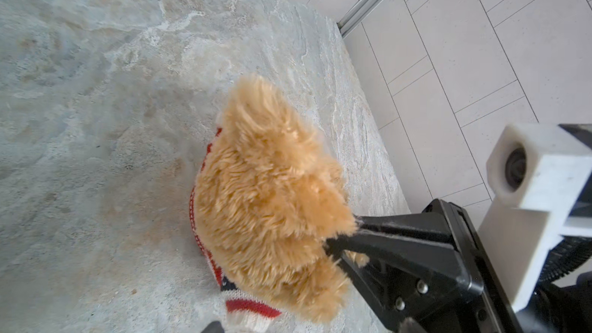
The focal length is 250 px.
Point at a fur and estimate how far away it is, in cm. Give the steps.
Position in the image: (270, 195)
Opposite edges: (249, 292), (314, 128)
Apparent size = sqrt((314 - 249)^2 + (292 - 128)^2) = 176 px
Physical size: about 10.1 cm
Depth = focal length * physical size / apparent size = 250 * 10.1 / 176 = 14.3 cm
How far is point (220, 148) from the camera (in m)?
0.143
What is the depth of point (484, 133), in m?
0.598
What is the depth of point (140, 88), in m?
0.278
